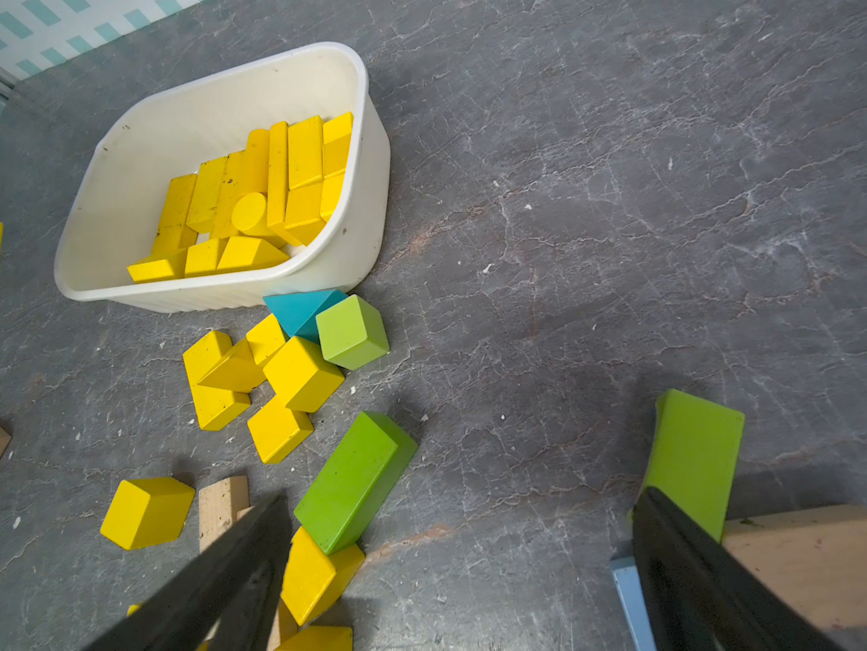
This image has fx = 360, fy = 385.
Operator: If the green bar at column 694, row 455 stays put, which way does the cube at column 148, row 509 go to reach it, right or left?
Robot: right
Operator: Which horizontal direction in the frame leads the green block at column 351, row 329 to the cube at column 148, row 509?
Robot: left
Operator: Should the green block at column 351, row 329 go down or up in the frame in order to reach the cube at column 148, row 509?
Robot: down
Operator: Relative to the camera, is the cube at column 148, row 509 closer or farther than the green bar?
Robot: farther
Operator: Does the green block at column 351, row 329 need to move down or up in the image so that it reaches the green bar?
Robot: down
